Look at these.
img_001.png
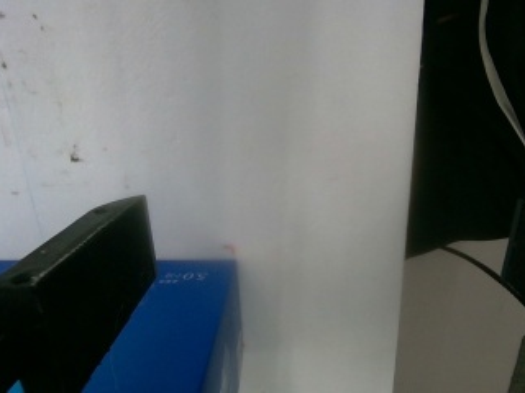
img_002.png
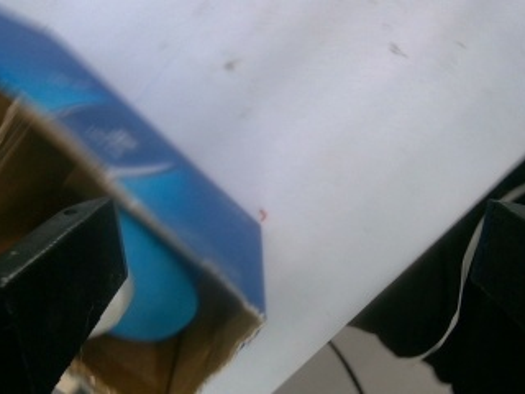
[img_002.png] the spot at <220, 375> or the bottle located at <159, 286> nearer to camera the bottle located at <159, 286>
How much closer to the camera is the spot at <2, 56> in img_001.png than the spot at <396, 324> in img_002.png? 20.9 centimetres
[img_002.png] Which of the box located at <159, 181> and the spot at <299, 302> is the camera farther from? the spot at <299, 302>
